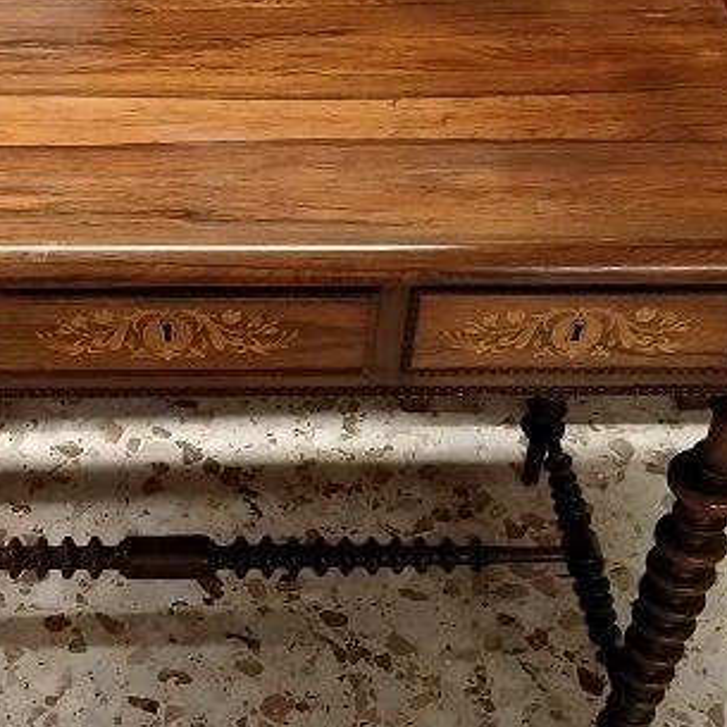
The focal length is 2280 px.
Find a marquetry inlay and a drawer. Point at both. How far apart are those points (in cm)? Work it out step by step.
Marquetry inlay: pixel (170, 334), depth ≈ 188.4 cm
Drawer: pixel (165, 332), depth ≈ 188.2 cm
Gap in the image plane ≈ 0.4 cm
Depth gap = 188.4 − 188.2 = 0.2 cm
Straight-line distance = √(gap in the image plane² + depth gap²) = √(0.4² + 0.2²) = 0.4 cm
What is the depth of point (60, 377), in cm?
192.1
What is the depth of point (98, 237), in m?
1.804
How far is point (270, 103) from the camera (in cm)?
195.9
